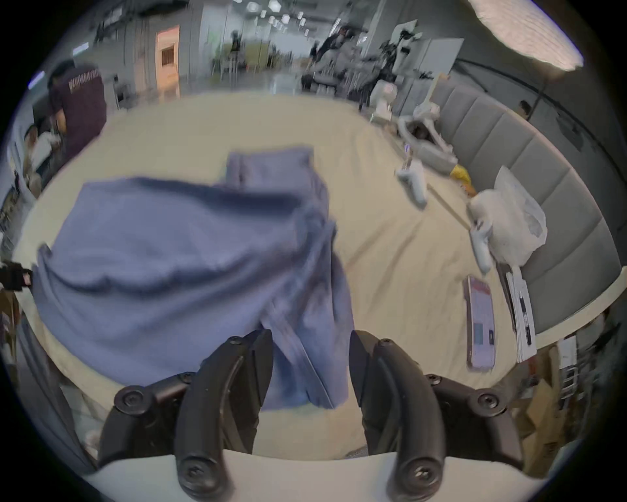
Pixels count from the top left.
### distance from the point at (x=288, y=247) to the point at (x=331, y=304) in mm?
80 mm

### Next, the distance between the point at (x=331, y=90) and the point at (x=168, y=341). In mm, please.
3644 mm

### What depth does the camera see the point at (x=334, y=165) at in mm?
346 mm

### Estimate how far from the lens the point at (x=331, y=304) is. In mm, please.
196 mm

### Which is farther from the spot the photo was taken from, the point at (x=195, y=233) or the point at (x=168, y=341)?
the point at (x=195, y=233)

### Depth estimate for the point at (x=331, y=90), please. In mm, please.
2372 mm

